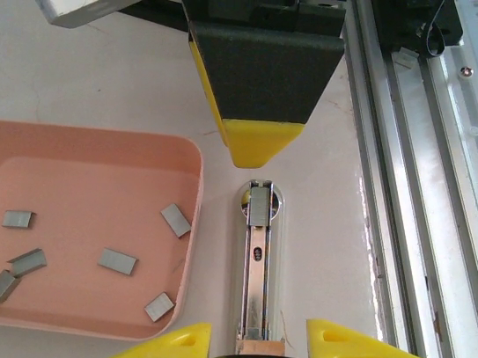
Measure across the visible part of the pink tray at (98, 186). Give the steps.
True size ≈ 13.9 cm
Edges: (71, 331), (89, 129)
Apparent size = √((89 - 71)² + (331 - 129)²) = 203 px
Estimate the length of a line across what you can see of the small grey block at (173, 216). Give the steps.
True size ≈ 2.3 cm
Edges: (167, 207), (185, 232)
Apparent size = √((185 - 167)² + (232 - 207)²) = 31 px
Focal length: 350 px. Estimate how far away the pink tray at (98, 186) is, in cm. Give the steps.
Distance = focal length · true size / apparent size = 350 · 13.9 / 203 = 24.0 cm
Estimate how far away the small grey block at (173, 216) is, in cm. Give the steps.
Distance = focal length · true size / apparent size = 350 · 2.3 / 31 = 26.0 cm
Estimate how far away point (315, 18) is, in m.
0.128
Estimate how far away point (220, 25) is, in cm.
12.2
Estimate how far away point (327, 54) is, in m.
0.132
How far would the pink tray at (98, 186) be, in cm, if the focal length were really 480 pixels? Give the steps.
Distance = focal length · true size / apparent size = 480 · 13.9 / 203 = 32.9 cm
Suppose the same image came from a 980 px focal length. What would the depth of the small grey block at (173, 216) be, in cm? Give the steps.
Distance = focal length · true size / apparent size = 980 · 2.3 / 31 = 72.7 cm
